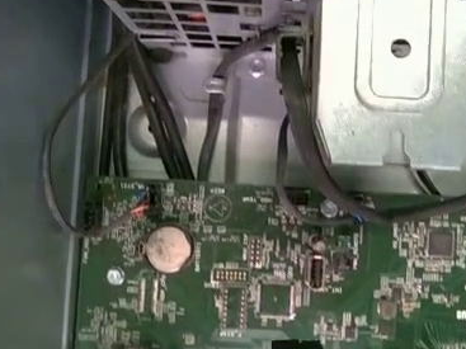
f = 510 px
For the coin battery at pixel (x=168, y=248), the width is 22 millimeters.
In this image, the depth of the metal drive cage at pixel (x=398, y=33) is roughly 150 millimeters.
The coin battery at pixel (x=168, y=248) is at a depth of 221 millimeters.
